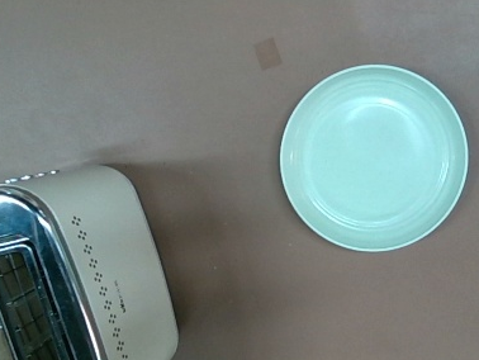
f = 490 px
Can the hand, opened 3.9 inches, get around the mint-green plate?
a) Yes b) No
b
Given the mint-green plate and the toaster, return the one closer to the camera.
a) the mint-green plate b) the toaster
b
Could you work out the distance between the toaster at column 56, row 247 and the mint-green plate at column 374, row 151?
a) 21.9 inches b) 12.7 inches
b
